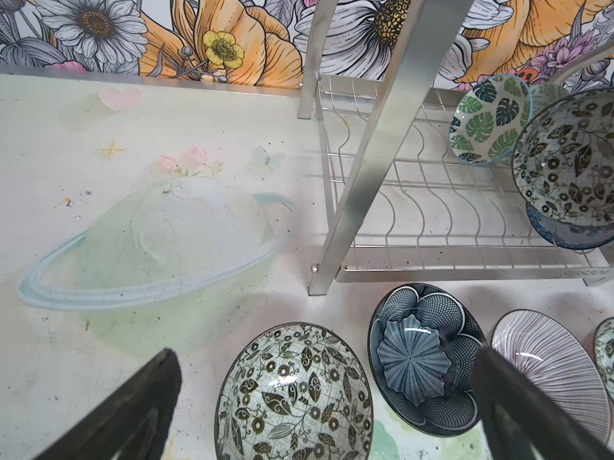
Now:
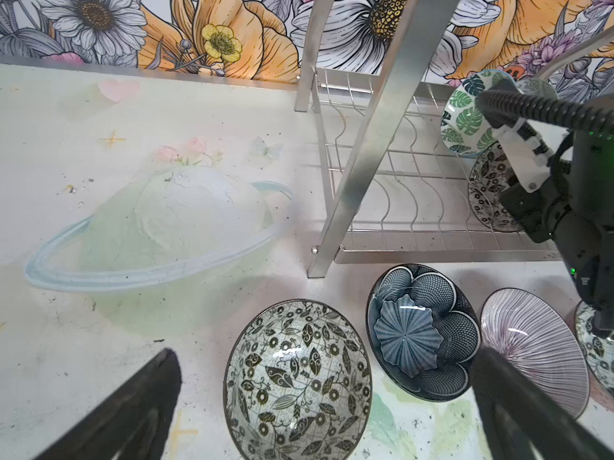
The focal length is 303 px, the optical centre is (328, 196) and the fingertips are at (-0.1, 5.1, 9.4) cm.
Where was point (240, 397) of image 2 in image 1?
[233, 427]
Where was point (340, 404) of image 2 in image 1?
[339, 435]
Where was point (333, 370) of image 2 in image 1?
[333, 397]
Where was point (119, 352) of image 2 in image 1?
[112, 375]
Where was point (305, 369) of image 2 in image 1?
[304, 395]
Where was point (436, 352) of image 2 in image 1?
[443, 378]
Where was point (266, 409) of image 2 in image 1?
[262, 438]
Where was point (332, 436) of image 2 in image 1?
out of view
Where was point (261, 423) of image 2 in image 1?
[256, 455]
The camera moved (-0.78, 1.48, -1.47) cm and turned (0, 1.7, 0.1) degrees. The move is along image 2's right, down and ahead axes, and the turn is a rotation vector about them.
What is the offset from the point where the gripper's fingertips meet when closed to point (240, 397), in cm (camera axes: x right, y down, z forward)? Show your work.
Match in image 1: (233, 427)
Lens distortion: small
Without the rotation = (233, 427) rotated by (0, -1.7, -0.1) degrees = (223, 429)
Disparity in y = 429 - 397 = 32 px
Pixels from centre = 429 - 196 = 233 px
Depth = (focal length * move down - pixels from centre * move ahead) / disparity = (303 * 1.48 - 233 * (-1.47)) / 32 = (448.44 - (-342.51)) / 32 = 790.95 / 32 = 24.7 cm
Right of the camera ~ -7.2 cm
Down from the camera ~ 15.4 cm
Offset = (right, down, depth) - fingertips = (-7.2, 15.4, 24.7) - (-0.1, 5.1, 9.4) = (-7.1, 10.3, 15.3) cm
Between the fingers? no
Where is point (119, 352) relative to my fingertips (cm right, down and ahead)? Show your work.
Match in image 1: (112, 375)
Lens distortion: small
Without the rotation = (112, 375) rotated by (0, -1.7, -0.1) degrees = (98, 379)
Disparity in y = 379 - 352 = 27 px
Pixels from centre = 379 - 196 = 183 px
Depth = (focal length * move down - pixels from centre * move ahead) / disparity = (303 * 1.48 - 183 * (-1.47)) / 27 = (448.44 - (-269.01)) / 27 = 717.45 / 27 = 26.6 cm
Right of the camera ~ -18.3 cm
Down from the camera ~ 12.9 cm
Offset = (right, down, depth) - fingertips = (-18.3, 12.9, 26.6) - (-0.1, 5.1, 9.4) = (-18.2, 7.8, 17.2) cm
Between the fingers? no
